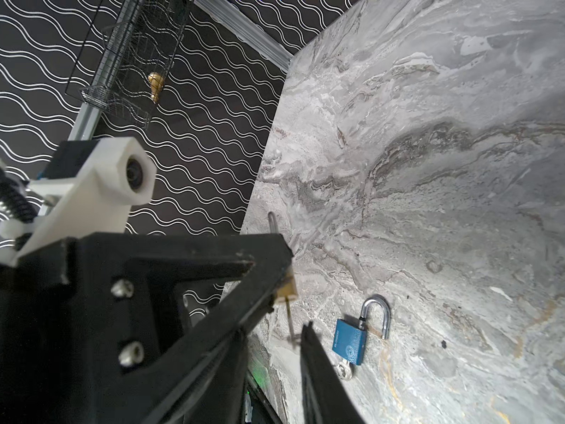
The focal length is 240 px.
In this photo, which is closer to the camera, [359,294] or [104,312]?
[104,312]

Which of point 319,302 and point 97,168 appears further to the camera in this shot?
point 319,302

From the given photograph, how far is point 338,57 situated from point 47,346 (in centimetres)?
55.9

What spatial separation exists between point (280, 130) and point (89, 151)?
0.52 meters

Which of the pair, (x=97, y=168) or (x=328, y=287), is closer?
(x=97, y=168)

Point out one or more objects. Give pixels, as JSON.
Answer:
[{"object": "key", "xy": [290, 319]}]

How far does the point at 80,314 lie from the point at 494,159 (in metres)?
0.31

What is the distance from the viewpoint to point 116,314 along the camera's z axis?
0.259 feet

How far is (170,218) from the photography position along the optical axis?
59.0 cm

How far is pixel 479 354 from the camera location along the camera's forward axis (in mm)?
197

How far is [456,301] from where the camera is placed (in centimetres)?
21.7

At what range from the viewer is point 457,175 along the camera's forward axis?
24.5 cm

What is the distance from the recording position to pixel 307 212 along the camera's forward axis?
0.42 m

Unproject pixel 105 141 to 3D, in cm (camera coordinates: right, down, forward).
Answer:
(-10.1, -3.7, 13.0)

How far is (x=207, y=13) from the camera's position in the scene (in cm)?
61.4

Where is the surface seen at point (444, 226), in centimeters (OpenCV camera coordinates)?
(16.1, 1.3, 24.2)

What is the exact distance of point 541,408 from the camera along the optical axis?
0.547 feet

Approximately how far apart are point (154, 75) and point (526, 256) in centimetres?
56.9
